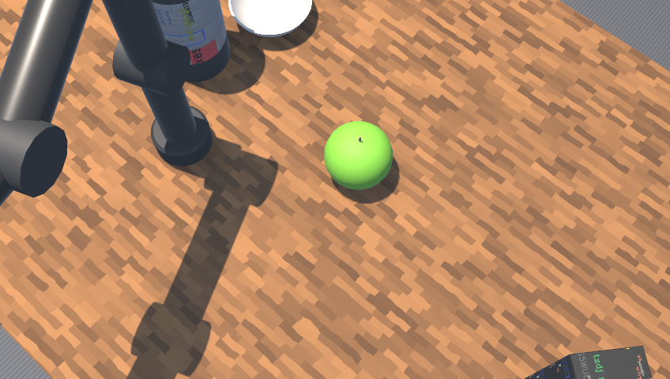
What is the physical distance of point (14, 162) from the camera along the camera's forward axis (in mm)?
455

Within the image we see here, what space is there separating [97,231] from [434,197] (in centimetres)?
39.8

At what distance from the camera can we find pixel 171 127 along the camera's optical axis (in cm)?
77.3

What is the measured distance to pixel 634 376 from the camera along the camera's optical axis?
587 millimetres

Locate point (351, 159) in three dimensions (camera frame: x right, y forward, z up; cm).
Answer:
(1.8, 76.7, 3.4)

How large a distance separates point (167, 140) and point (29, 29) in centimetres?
34.0

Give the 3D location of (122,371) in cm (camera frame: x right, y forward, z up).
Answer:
(-22.8, 74.1, -19.5)

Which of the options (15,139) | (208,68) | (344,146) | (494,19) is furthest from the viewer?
(494,19)

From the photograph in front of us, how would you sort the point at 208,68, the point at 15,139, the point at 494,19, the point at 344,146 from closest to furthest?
1. the point at 15,139
2. the point at 344,146
3. the point at 208,68
4. the point at 494,19

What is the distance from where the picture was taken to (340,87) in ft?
2.898

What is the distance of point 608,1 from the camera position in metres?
1.762

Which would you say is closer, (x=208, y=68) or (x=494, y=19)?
(x=208, y=68)

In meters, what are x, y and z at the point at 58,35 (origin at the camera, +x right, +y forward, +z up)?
(-0.192, 0.481, 0.108)

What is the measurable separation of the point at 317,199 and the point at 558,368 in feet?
1.097

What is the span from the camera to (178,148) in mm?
807

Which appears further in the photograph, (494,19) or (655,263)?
(494,19)

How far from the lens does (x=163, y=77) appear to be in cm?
66.5

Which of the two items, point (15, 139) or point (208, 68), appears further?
point (208, 68)

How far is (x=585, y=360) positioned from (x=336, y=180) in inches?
13.18

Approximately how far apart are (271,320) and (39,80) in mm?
388

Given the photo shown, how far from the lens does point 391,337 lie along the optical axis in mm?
758

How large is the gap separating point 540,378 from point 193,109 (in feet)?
1.607

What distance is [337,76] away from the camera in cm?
88.9
